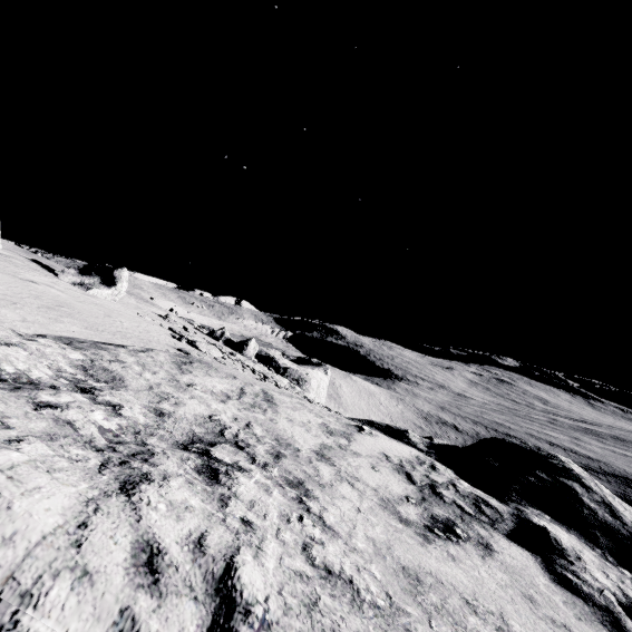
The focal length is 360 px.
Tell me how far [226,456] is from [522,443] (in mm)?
12266

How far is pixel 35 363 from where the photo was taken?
6.32 meters

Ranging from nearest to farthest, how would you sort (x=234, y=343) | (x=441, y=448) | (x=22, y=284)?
(x=441, y=448)
(x=22, y=284)
(x=234, y=343)

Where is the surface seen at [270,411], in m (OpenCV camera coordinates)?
(-1.24, 2.64, 9.81)

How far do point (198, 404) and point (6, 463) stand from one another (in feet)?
16.8

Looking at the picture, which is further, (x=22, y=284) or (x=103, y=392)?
(x=22, y=284)

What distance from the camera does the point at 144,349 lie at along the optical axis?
36.8ft

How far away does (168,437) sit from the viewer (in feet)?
21.1

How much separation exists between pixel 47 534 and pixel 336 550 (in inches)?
137

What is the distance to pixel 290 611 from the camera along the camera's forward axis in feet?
12.0

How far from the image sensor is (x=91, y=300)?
19.3 m

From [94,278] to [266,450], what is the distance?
20.9 metres

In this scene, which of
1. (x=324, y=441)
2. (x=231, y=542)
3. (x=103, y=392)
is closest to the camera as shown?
(x=231, y=542)

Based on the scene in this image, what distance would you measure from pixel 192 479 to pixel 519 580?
6.17 metres

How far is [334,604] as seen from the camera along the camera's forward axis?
4020 mm

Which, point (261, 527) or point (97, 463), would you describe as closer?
point (97, 463)

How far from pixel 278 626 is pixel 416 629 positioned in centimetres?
184

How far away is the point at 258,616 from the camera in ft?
11.2

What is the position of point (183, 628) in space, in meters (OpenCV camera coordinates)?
(-1.12, 2.64, 3.05)

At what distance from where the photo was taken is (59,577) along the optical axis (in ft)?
9.21

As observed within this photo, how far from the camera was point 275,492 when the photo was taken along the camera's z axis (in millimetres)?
5731

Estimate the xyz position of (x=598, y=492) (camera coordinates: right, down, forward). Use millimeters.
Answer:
(8661, 5421, 10843)

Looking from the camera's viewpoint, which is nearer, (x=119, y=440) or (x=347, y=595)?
(x=347, y=595)
